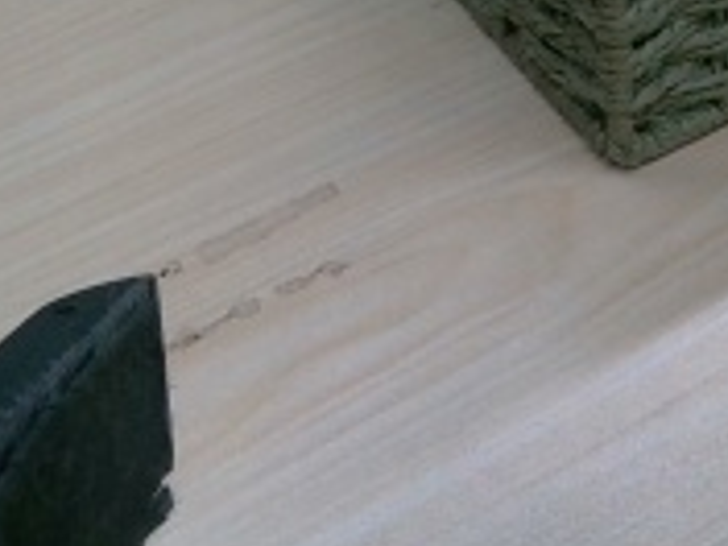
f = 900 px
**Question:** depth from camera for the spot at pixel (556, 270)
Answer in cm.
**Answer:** 21

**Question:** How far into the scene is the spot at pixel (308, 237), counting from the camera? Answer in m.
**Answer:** 0.23

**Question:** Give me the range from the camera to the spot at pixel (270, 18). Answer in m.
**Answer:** 0.30

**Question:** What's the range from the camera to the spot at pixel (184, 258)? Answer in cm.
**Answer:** 24

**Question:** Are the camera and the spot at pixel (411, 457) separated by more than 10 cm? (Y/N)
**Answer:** Y.

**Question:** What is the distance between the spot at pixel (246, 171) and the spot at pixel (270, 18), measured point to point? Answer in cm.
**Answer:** 7

